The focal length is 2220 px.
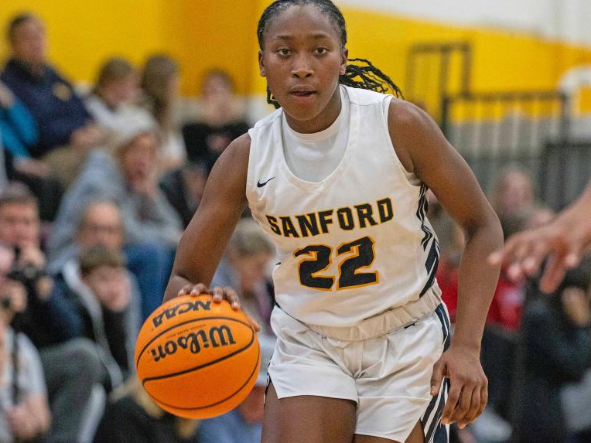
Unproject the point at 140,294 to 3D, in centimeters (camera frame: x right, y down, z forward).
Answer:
(-104, 49, 1487)

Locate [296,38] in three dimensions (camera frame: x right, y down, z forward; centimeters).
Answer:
(0, -61, 737)

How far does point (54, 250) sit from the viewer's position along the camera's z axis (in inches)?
564

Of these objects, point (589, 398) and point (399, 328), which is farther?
point (589, 398)

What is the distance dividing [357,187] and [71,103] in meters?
9.21

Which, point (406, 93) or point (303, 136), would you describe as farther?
point (406, 93)

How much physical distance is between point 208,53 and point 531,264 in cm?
1745

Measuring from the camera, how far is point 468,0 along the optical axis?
2642cm

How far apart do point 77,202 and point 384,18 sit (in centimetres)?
865

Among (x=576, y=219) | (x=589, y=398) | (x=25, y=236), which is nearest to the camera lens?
(x=576, y=219)

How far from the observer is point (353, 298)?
7573 mm

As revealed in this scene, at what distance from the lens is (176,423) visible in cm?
1329

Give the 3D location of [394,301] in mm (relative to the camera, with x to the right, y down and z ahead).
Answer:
(340, 273, 7579)

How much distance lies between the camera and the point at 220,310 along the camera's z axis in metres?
7.51

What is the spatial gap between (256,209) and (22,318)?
571cm

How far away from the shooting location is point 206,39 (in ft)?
71.0

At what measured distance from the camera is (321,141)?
7.73 meters

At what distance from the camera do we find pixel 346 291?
24.9 feet

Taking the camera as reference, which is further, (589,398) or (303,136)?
(589,398)

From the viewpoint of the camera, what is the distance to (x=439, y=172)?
7.42 meters

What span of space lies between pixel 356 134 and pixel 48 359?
5734mm

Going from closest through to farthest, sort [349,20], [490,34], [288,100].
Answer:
1. [288,100]
2. [349,20]
3. [490,34]

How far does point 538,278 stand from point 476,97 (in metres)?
6.09
